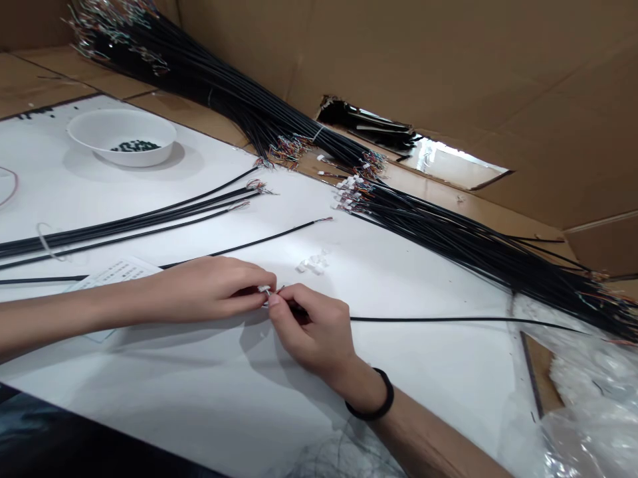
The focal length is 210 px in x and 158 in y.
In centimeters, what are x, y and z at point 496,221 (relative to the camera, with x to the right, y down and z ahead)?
(35.2, -4.7, 49.1)

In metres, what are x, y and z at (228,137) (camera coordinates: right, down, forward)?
(-0.166, -0.243, 0.356)

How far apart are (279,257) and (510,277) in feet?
1.20

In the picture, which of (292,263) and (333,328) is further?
(292,263)

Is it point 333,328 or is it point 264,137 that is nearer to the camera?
point 333,328

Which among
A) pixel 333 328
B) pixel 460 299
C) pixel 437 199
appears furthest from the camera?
pixel 437 199

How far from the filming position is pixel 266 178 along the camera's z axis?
335mm

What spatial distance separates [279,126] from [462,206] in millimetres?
417

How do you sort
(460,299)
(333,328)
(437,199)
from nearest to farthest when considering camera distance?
(333,328)
(460,299)
(437,199)

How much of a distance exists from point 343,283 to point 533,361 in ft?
0.92

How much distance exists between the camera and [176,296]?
0.471 feet

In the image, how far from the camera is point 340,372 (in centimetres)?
17.9

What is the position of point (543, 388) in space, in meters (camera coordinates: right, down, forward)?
(0.267, 0.241, 0.304)

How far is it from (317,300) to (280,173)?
0.28m

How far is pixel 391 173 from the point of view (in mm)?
480

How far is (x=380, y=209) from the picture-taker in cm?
37.1

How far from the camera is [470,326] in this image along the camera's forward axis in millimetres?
332

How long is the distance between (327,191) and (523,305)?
1.234 feet

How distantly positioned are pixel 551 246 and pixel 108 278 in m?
0.73

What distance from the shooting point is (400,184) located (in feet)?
1.54

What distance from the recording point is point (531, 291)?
0.38 m

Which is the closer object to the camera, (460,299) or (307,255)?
(307,255)

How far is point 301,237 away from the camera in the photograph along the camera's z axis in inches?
11.66
